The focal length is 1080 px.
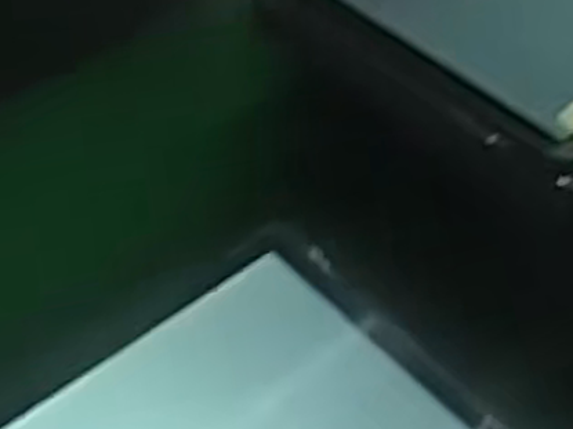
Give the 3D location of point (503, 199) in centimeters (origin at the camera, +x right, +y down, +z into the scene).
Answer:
(9.1, -0.7, 44.8)

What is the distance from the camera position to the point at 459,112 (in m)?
0.454

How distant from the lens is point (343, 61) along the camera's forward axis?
491mm

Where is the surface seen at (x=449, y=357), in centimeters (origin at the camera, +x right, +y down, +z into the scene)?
(7.2, 6.3, 47.4)

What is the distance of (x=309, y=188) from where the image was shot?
1.686 feet

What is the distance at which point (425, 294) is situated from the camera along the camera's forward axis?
47.7cm

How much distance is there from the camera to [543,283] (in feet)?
1.452

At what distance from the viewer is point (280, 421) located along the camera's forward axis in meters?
1.021

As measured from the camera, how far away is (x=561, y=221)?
432mm

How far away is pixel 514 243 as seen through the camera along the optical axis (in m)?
0.449

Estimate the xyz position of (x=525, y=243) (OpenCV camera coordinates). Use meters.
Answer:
(0.100, 0.012, 0.445)

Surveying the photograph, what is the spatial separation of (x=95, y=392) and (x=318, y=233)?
541 millimetres

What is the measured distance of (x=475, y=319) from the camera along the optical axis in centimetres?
46.4
